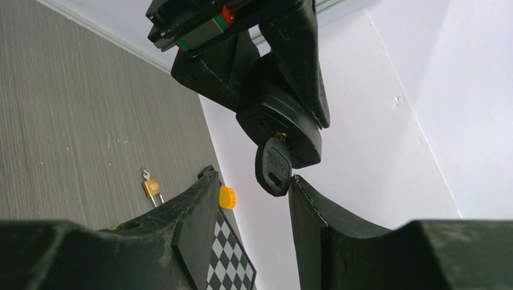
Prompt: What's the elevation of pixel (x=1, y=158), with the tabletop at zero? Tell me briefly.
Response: Its height is 0.0 centimeters.

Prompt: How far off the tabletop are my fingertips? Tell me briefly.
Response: The tips are 31.2 centimeters up.

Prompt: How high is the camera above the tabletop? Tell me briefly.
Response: The camera is at 36.2 centimeters.

